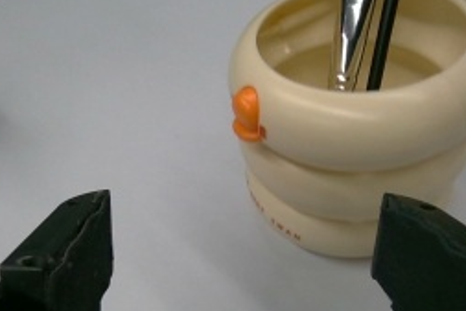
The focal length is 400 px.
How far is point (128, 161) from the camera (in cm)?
27.5
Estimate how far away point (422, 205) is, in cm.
9.0
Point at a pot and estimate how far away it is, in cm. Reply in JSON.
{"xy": [365, 116], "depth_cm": 13.1}
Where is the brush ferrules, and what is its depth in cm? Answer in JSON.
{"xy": [365, 23], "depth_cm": 16.8}
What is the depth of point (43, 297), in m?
0.066
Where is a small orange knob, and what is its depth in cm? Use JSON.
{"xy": [245, 115], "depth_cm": 15.0}
